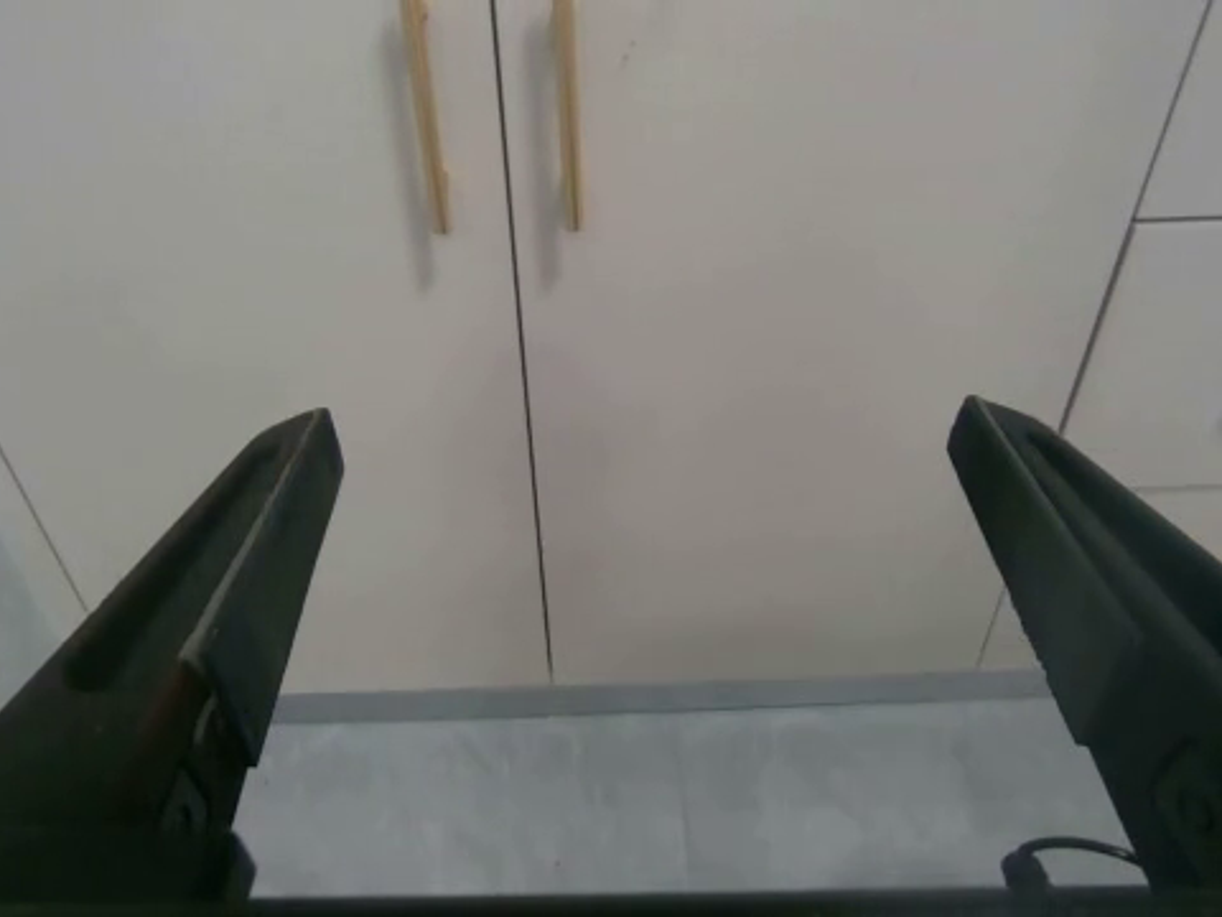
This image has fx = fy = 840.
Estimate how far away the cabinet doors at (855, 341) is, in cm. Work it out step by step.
Real size: about 39.0 cm
Edge pixels: (530, 341), (1083, 341)
Size in the image = 1083 - 530 = 553 px
Depth = focal length * real size / size in the image = 840 * 39.0 / 553 = 59.2 cm
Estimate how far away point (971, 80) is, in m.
0.482
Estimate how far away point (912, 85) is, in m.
0.483
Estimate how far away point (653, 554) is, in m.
0.696
